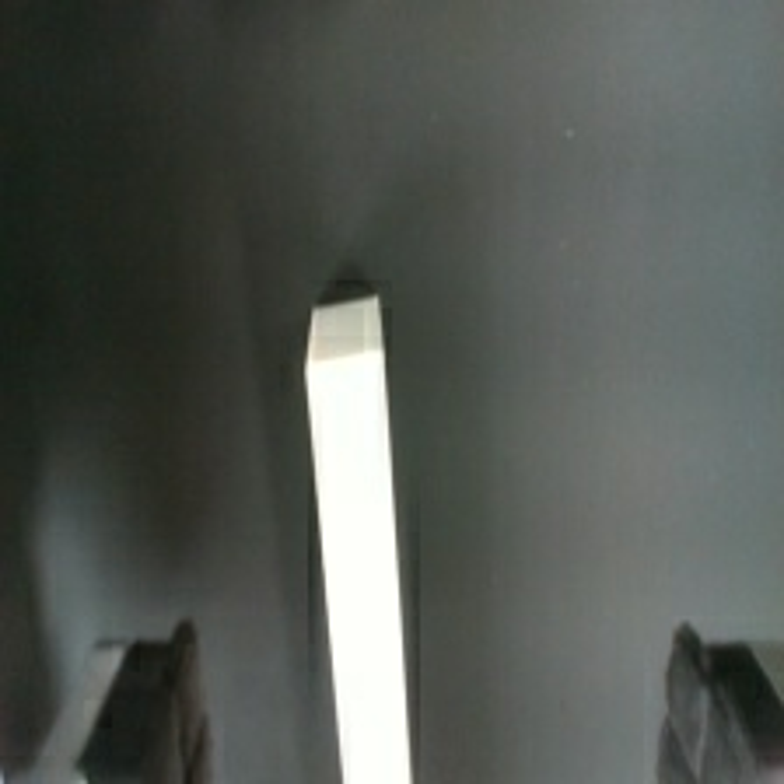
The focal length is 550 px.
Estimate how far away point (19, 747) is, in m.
0.196
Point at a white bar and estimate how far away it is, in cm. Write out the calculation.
Pixel: (348, 379)
Edges: (323, 545), (392, 540)
Span in the image = √((392 − 323)² + (545 − 540)²) = 69 px
Actual span ≈ 2.0 cm
Distance from the camera = focal length × actual span ÷ span in the image = 550 × 2.0 ÷ 69 = 15.9 cm
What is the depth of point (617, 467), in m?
0.194
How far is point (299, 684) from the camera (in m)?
0.200
